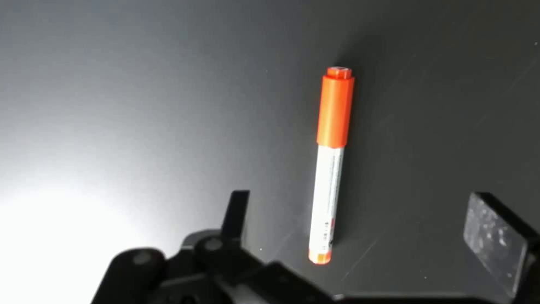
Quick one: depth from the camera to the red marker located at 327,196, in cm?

27.1 cm

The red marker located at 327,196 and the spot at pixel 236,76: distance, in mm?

99 mm

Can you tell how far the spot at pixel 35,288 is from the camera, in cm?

32.8 cm

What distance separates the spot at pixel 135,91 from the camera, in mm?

266 mm

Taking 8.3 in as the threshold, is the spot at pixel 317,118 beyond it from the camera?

yep

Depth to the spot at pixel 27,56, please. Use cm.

26.1 cm

